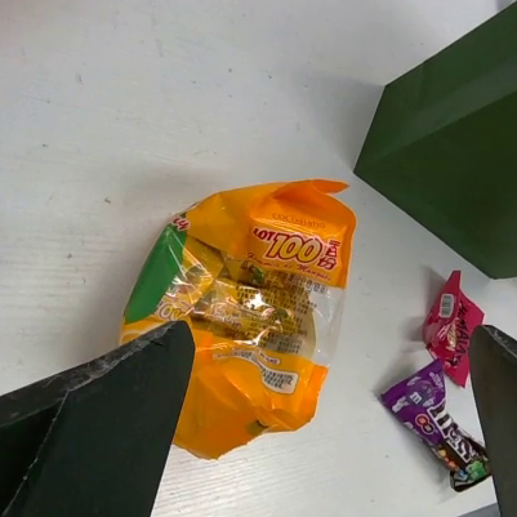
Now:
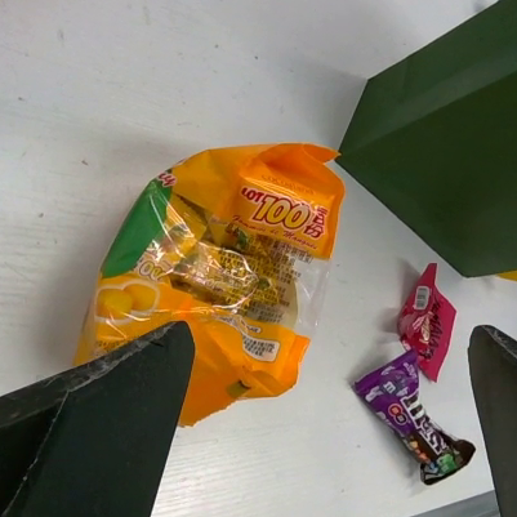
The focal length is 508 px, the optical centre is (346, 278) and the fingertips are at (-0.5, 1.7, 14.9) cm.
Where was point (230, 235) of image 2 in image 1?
[246, 271]
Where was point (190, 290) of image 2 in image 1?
[210, 327]
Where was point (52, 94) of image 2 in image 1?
[73, 137]
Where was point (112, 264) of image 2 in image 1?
[134, 310]
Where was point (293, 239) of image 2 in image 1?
[307, 271]
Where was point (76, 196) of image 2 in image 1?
[101, 234]
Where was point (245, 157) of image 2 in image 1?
[255, 199]
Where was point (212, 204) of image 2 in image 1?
[225, 245]
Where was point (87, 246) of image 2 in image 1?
[113, 283]
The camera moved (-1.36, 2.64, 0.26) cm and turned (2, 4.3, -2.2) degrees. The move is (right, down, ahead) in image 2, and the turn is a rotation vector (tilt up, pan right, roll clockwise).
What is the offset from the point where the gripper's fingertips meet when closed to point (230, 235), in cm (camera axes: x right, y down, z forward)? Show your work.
Match in image 1: (246, 271)
Lens distortion: small
Corrected for the turn = (246, 271) rotated by (-2, -4.3, 2.2) degrees = (206, 284)
Disparity in y = 284 − 235 = 49 px
Pixels from centre = 284 − 278 = 6 px
Depth = (focal length × move down − pixels from centre × move ahead) / disparity = (508 × 2.64 − 6 × 0.26) / 49 = (1341.12 − 1.56) / 49 = 1339.56 / 49 = 27.3 cm
Right of the camera = (x − centre x) × depth / focal length = (230 − 346) × 27.3 / 508 = -6.2 cm
Down from the camera = (y − centre y) × depth / focal length = (235 − 278) × 27.3 / 508 = -2.3 cm
From the fingertips = (right, down, depth) − fingertips = (-6.2, -2.3, 27.3) − (-0.5, 1.7, 14.9) = (-5.7, -4.0, 12.4) cm
Between the fingers? no
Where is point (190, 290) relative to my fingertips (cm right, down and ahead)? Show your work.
Match in image 1: (210, 327)
Lens distortion: small
Corrected for the turn = (210, 327) rotated by (-2, -4.3, 2.2) degrees = (165, 340)
Disparity in y = 340 − 290 = 50 px
Pixels from centre = 340 − 278 = 62 px
Depth = (focal length × move down − pixels from centre × move ahead) / disparity = (508 × 2.64 − 62 × 0.26) / 50 = (1341.12 − 16.12) / 50 = 1325 / 50 = 26.5 cm
Right of the camera = (x − centre x) × depth / focal length = (190 − 346) × 26.5 / 508 = -8.1 cm
Down from the camera = (y − centre y) × depth / focal length = (290 − 278) × 26.5 / 508 = 0.6 cm
From the fingertips = (right, down, depth) − fingertips = (-8.1, 0.6, 26.5) − (-0.5, 1.7, 14.9) = (-7.6, -1.1, 11.6) cm
Between the fingers? no
